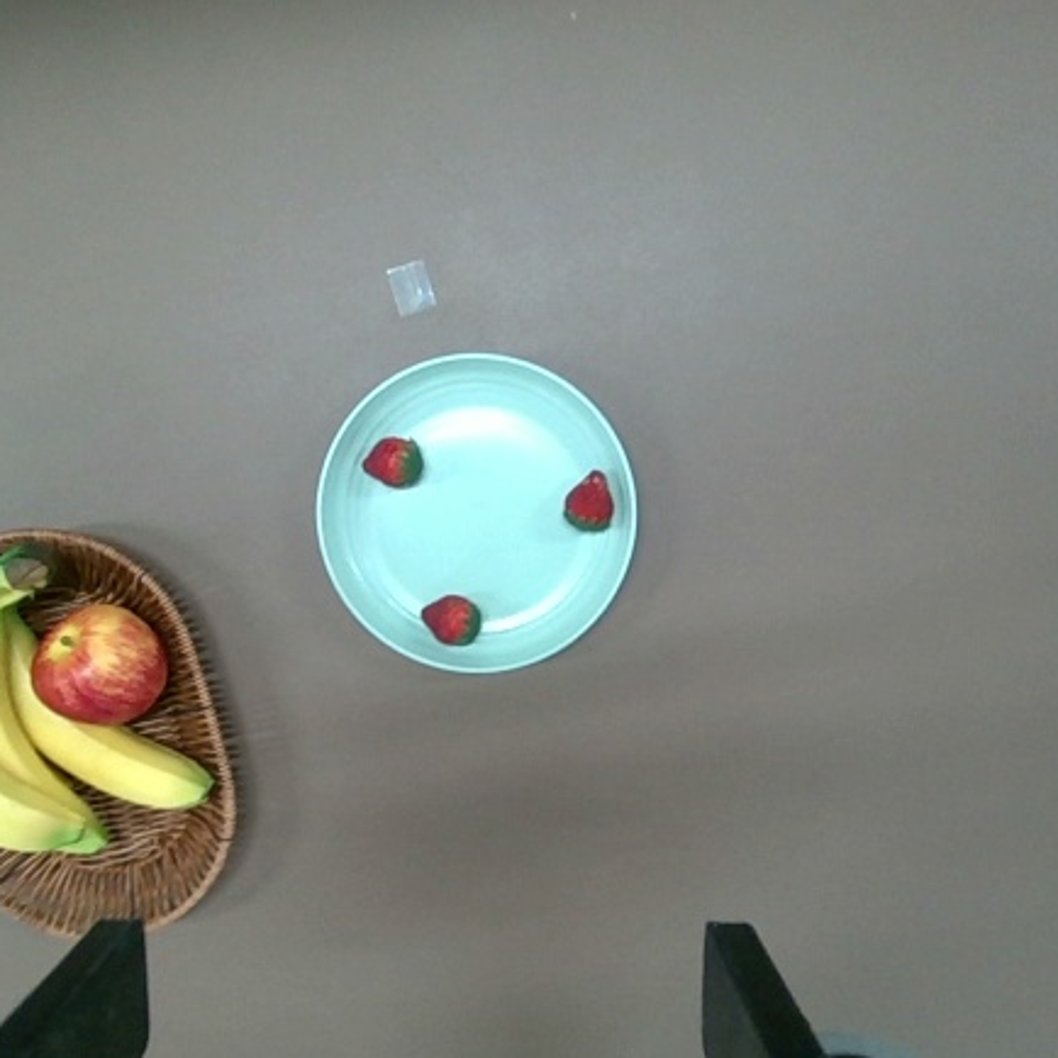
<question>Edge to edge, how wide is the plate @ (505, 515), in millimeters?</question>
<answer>Best guess: 199mm.</answer>
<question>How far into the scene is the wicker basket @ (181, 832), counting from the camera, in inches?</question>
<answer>25.1in or so.</answer>
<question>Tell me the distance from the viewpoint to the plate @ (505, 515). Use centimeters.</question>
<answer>The depth is 60.2cm.</answer>
